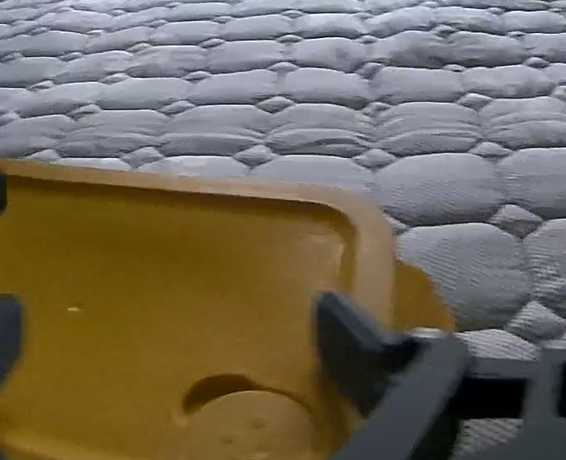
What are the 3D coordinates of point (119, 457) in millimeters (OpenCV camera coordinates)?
(-37, 55, 137)

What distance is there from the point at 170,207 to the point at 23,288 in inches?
2.40

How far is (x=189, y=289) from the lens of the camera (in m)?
0.189

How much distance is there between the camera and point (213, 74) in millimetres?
492

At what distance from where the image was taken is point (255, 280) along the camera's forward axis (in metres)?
0.190

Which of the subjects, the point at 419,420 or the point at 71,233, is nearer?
the point at 419,420

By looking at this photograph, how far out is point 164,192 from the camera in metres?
0.221

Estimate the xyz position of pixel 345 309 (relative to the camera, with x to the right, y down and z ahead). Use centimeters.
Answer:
(1.3, 1.7, 12.9)

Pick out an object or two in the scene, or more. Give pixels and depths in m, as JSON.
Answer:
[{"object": "bare yellow tray", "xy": [166, 265], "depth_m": 0.197}]

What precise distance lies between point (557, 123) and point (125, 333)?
0.312m

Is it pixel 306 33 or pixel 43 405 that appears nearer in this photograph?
pixel 43 405

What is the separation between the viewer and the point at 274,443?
0.138m

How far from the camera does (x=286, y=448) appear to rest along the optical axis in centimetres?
13.6

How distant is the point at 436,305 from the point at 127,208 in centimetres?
11.4

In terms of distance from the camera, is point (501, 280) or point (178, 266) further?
point (501, 280)

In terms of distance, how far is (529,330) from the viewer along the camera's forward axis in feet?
0.785

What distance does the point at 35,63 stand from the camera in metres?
0.545
